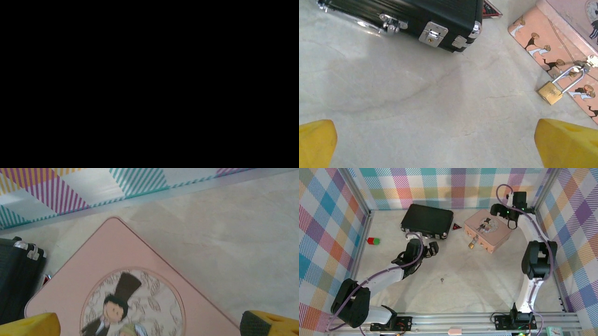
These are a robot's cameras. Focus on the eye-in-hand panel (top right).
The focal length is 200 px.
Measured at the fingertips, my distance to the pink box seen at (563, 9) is 12.1 inches.
